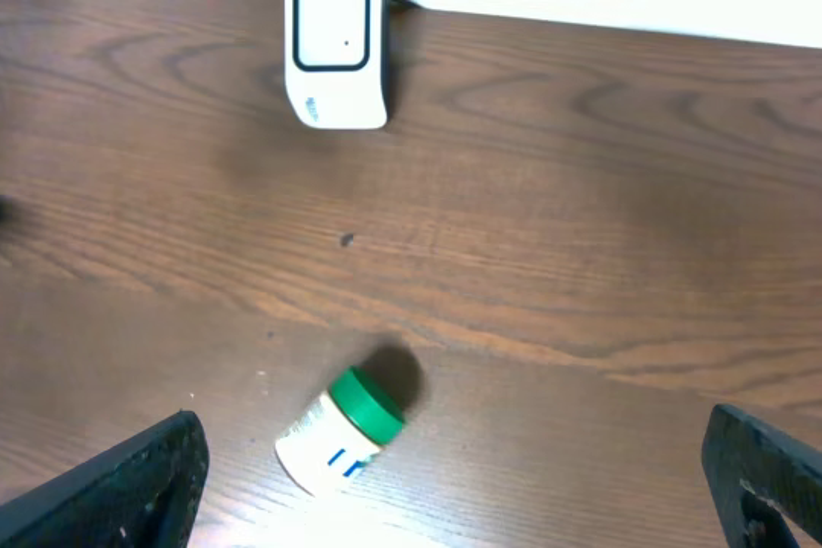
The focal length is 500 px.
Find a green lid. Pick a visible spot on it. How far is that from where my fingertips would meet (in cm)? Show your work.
Where the fingertips would meet: pixel (444, 453), depth ~ 9.5 cm
Green lid: pixel (361, 398), depth ~ 37.8 cm
Ahead = object depth - fingertip depth = 37.8 - 9.5 = 28.3 cm
Right of the fingertips ~ -6.4 cm
Down from the fingertips ~ 6.2 cm
Distance = sqrt(ahead**2 + right**2 + down**2) = sqrt(28.3**2 + (-6.4)**2 + 6.2**2) = 29.7 cm
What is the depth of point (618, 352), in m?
0.425
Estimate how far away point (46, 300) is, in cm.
48.5
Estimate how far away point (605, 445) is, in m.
0.408
